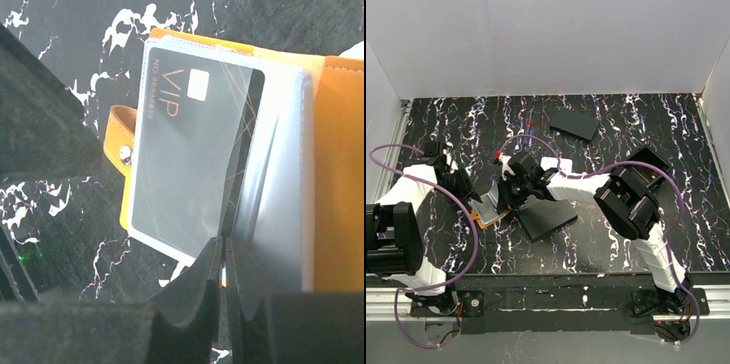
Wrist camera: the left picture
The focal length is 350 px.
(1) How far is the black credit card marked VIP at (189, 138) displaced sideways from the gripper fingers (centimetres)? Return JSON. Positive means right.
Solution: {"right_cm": -1.4}
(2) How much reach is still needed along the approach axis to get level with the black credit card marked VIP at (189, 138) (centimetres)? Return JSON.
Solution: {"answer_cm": 3.3}
